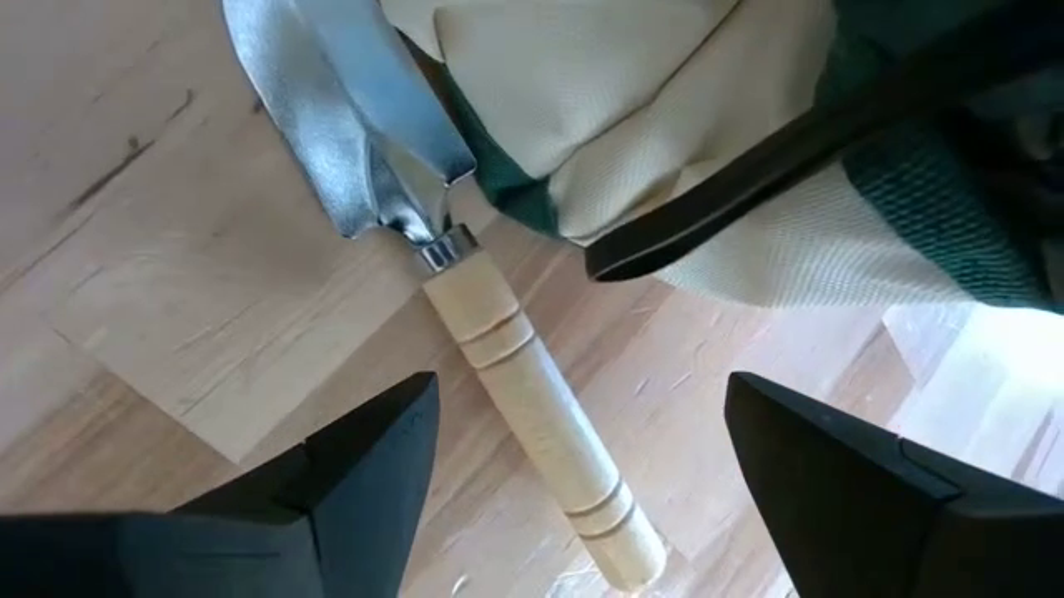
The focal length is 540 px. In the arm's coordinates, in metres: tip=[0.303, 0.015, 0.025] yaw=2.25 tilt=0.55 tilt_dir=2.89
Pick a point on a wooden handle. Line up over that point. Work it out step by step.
Wooden handle: at (471, 296)
Where the gripper would land: (540, 372)
Gap right in the image ≈ -0.016 m
Gap up in the image ≈ 0.018 m
Image right, in the arm's axes = (cos(yaw), sin(yaw)) = (cos(2.25), sin(2.25)) = (-0.628, 0.778)
Image up, in the arm's axes = (-sin(yaw), cos(yaw)) = (-0.778, -0.628)
Move = gap right × image right + gap up × image up = -0.016 × (-0.628, 0.778) + 0.018 × (-0.778, -0.628) = (-0.004, -0.024) m
Target = tip + move = (0.303, 0.015) + (-0.004, -0.024) = (0.299, -0.009) m
Length of the move = √((-0.004)² + (-0.024)²) = 0.024 m
Lined up to begin with (within 0.02 m)? 0.024 ≥ 0.02, so no
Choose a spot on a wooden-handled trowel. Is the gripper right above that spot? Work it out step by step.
Wooden-handled trowel: at (349, 100)
Where the gripper would land: (540, 372)
Gap right in the image ≈ -0.043 m
Gap up in the image ≈ 0.060 m
Image right, in the arm's axes = (cos(yaw), sin(yaw)) = (cos(2.25), sin(2.25)) = (-0.628, 0.778)
Image up, in the arm's axes = (-sin(yaw), cos(yaw)) = (-0.778, -0.628)
Move = gap right × image right + gap up × image up = -0.043 × (-0.628, 0.778) + 0.060 × (-0.778, -0.628) = (-0.020, -0.071) m
Target = tip + move = (0.303, 0.015) + (-0.020, -0.071) = (0.283, -0.056) m
Length of the move = √((-0.020)² + (-0.071)²) = 0.074 m
Lined up (within 0.02 m)? 0.074 ≥ 0.02, so no
